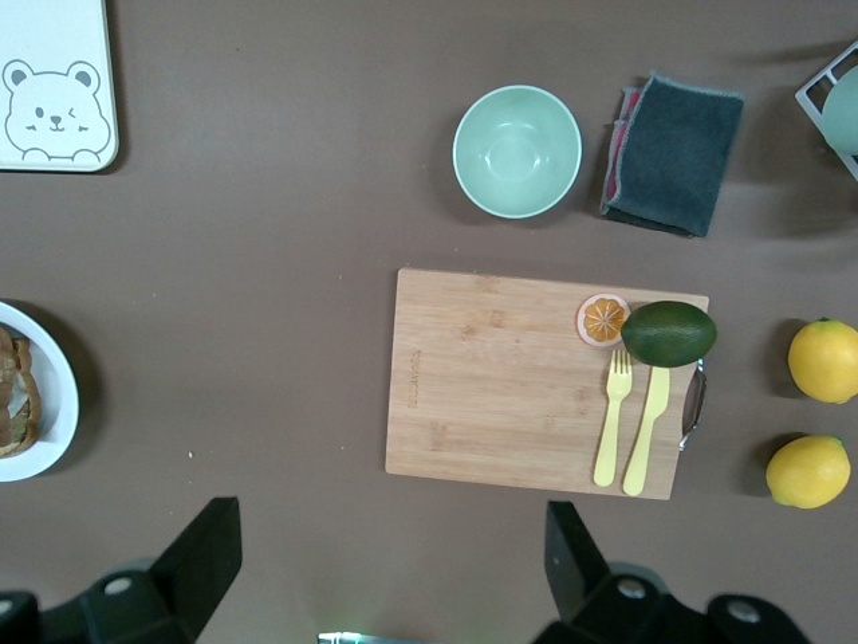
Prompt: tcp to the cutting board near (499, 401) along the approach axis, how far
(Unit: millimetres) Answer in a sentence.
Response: The forward offset of the cutting board near (499, 401) from the gripper's fingertips along the gripper's pointing direction is 406 mm.

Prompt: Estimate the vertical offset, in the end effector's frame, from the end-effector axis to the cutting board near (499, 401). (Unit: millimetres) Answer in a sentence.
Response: The TCP, moving up or down in the gripper frame to center on the cutting board near (499, 401), needs to go 74 mm down.

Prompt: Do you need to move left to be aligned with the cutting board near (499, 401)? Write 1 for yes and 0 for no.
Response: 0

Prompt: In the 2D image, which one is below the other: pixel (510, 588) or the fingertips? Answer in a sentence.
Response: In the 2D image, pixel (510, 588) is below the fingertips.

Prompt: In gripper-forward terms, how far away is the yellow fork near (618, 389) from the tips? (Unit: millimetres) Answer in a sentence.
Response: To be level with the yellow fork near (618, 389), the gripper must still advance 389 mm.

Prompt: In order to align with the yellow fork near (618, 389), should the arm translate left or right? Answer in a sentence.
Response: Relative to the gripper, the yellow fork near (618, 389) is on the right.

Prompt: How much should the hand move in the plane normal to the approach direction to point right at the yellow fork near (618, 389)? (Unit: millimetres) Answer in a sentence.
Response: The sideways and vertical offset from the gripper's axis to the yellow fork near (618, 389) is 215 mm right and 56 mm down.

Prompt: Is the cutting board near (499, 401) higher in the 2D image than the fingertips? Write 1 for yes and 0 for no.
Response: 1.

